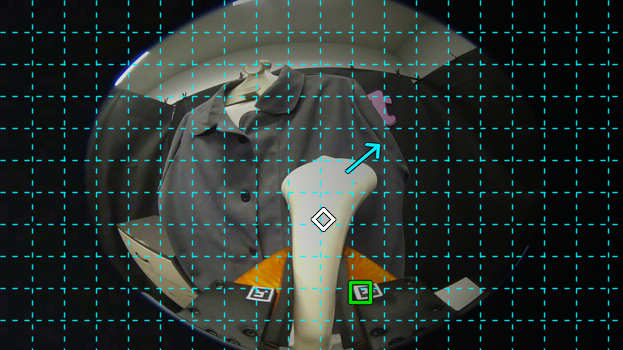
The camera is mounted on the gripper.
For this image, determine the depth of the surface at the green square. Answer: 58mm
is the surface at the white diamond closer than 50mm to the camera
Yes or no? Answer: no
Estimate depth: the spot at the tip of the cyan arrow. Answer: 188mm
